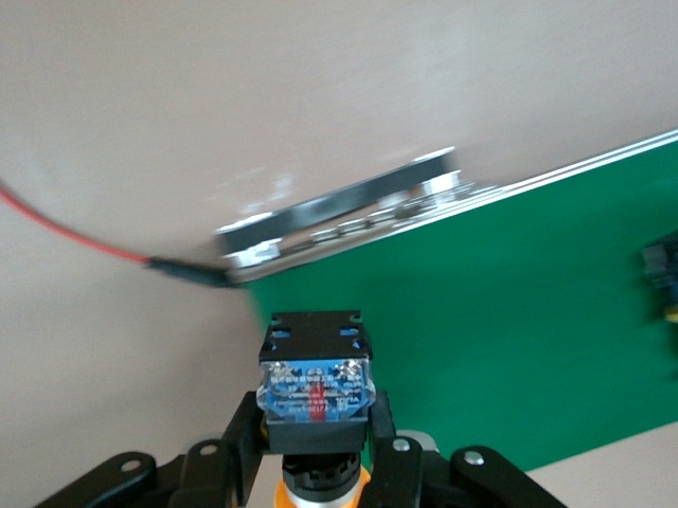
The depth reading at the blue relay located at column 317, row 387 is 5.1 inches.
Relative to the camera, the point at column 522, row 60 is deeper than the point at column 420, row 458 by 5.2 inches.
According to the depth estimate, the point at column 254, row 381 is 10.8 inches from the camera.
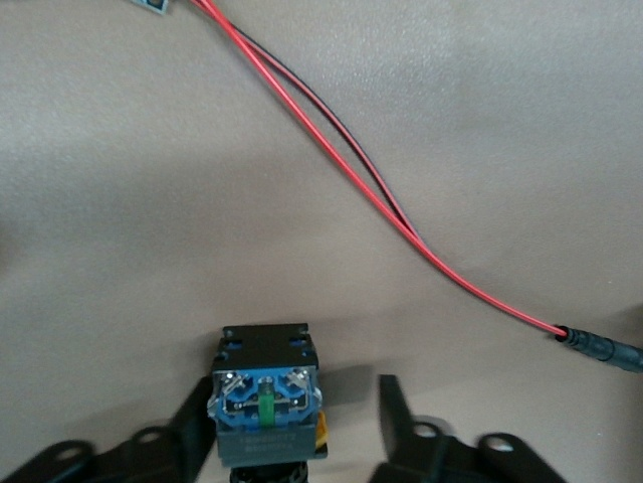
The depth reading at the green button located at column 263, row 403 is 5.0 inches.
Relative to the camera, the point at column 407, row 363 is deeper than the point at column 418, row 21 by 1.5 inches.
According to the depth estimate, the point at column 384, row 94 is 5.1 inches from the camera.
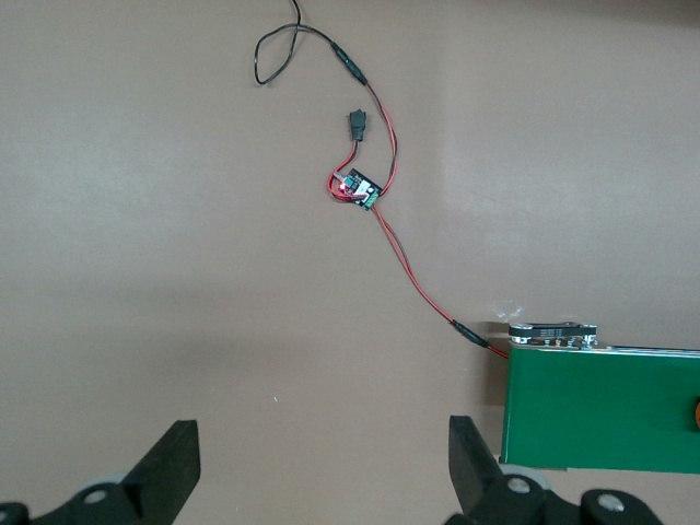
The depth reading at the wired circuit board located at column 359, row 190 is 21.8 inches.
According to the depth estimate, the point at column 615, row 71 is 21.9 inches from the camera.
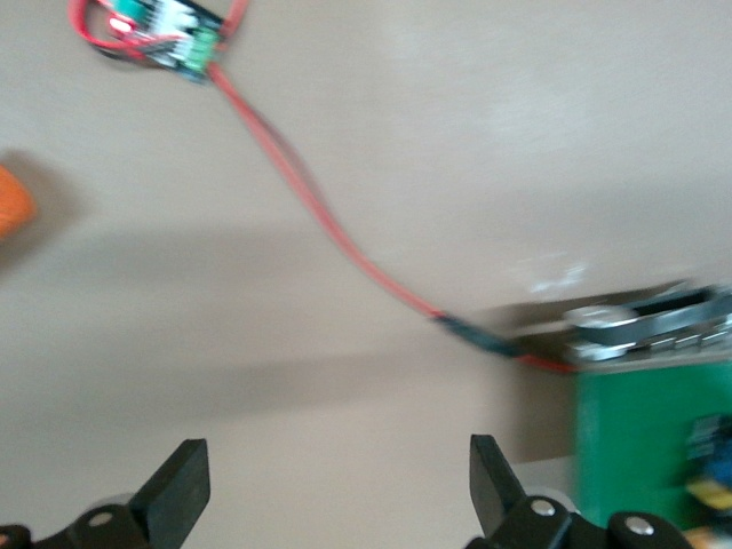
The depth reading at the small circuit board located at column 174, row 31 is 8.7 inches.
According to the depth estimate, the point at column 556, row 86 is 10.1 inches from the camera.
